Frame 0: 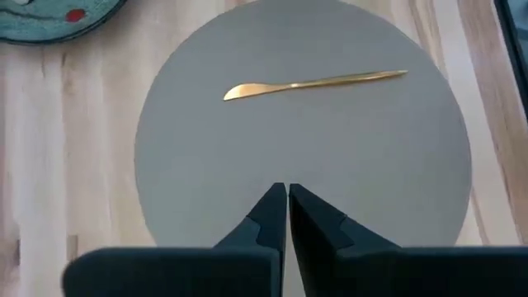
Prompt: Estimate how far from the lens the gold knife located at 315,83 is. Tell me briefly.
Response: I'd estimate 31.0 centimetres.

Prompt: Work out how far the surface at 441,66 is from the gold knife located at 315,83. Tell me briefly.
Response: Roughly 16.0 centimetres in a straight line.

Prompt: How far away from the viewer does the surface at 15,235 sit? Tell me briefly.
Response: I'd say 26.6 centimetres.

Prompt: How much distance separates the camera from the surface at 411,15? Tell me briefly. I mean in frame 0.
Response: The depth is 33.1 centimetres.

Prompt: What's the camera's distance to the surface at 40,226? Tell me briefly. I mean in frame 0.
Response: Roughly 26.8 centimetres.

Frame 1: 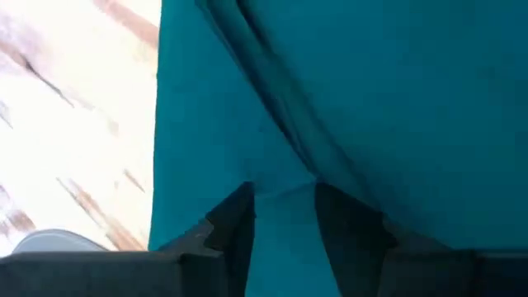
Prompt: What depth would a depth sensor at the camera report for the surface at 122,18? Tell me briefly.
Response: It's 14.9 centimetres away.

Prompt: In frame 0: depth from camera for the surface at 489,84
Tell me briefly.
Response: About 32.6 centimetres.

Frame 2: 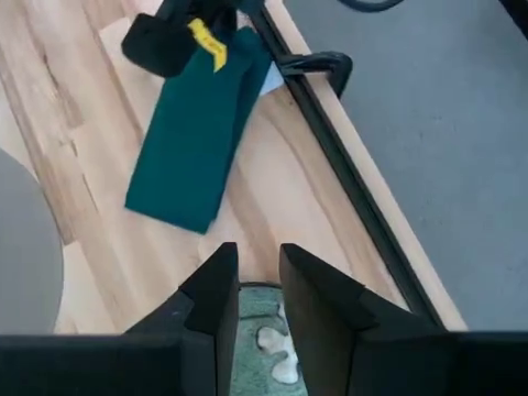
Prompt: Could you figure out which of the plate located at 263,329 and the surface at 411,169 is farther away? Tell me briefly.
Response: Probably the surface at 411,169.

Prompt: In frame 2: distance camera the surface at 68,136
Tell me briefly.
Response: About 43.6 centimetres from the camera.

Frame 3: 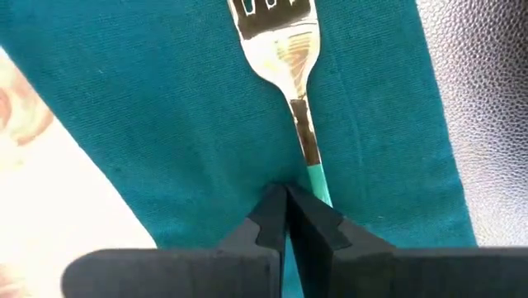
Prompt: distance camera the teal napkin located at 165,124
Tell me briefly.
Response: Approximately 9.6 centimetres.

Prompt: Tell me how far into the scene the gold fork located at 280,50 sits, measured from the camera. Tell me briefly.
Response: Roughly 8.6 centimetres.

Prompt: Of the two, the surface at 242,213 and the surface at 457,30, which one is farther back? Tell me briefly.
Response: The surface at 242,213, by depth.

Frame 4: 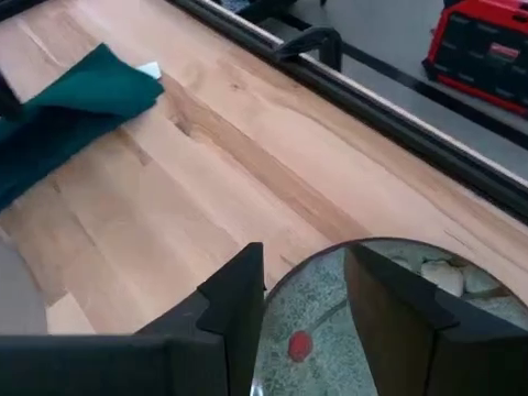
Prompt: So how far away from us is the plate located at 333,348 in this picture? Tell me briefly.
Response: Close to 25.0 centimetres.

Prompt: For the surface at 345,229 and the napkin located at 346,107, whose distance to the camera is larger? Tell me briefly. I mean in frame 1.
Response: The napkin located at 346,107 is more distant.

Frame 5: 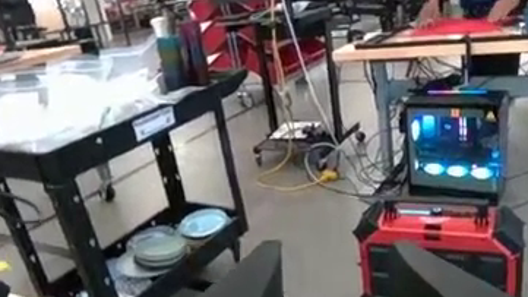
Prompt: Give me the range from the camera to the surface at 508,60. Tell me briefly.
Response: The camera is 237.0 centimetres from the surface at 508,60.

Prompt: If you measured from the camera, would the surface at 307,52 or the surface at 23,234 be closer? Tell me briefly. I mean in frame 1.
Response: The surface at 307,52.

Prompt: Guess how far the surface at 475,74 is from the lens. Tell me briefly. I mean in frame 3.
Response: It's about 8.6 centimetres away.

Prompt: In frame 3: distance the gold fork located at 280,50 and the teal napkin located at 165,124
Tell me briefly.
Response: Roughly 4.8 centimetres in a straight line.

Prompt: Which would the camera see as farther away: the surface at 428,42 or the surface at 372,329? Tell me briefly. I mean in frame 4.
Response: My answer is the surface at 428,42.

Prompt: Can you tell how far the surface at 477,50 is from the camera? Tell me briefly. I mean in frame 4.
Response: Its depth is about 130.2 centimetres.

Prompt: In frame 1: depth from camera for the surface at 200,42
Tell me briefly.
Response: 12.0 centimetres or so.

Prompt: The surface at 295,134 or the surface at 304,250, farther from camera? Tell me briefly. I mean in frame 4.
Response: I think the surface at 295,134.

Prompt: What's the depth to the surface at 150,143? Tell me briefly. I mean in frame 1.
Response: 15.4 centimetres.

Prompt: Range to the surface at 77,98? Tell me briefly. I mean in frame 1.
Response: I'd estimate 18.2 centimetres.

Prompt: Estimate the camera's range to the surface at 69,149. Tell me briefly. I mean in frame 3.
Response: Somewhere near 10.1 centimetres.

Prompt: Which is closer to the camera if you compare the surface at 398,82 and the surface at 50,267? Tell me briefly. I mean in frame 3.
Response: Looks like the surface at 398,82.

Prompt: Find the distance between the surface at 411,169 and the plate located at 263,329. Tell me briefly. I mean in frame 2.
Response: roughly 100.4 centimetres

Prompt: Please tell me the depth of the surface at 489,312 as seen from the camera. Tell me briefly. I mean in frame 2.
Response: The depth is 117.4 centimetres.

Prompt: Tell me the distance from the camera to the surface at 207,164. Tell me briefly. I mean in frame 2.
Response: Roughly 42.8 centimetres.

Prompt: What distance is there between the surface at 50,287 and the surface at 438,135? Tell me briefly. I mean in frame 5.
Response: About 192.9 centimetres.

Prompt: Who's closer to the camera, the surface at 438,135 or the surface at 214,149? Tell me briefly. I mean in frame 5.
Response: It looks like the surface at 438,135 is nearer.

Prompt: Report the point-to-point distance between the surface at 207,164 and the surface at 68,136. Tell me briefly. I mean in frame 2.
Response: Estimated: 18.7 centimetres.

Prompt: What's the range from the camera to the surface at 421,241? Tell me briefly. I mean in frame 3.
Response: 10.7 centimetres.

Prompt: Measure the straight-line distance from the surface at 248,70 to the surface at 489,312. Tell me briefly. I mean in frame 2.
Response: roughly 115.0 centimetres

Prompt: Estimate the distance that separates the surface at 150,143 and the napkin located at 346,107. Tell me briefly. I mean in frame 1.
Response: Best guess: 11.1 centimetres.

